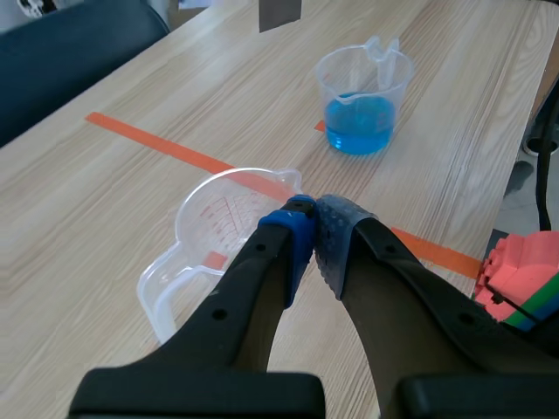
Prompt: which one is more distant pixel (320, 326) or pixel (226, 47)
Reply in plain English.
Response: It's pixel (226, 47).

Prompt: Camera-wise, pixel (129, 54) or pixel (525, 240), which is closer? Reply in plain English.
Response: The closer one is pixel (525, 240).

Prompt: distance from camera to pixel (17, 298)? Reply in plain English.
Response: I'd say 325 mm.

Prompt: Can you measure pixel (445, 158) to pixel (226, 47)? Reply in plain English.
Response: Around 414 mm, point to point.

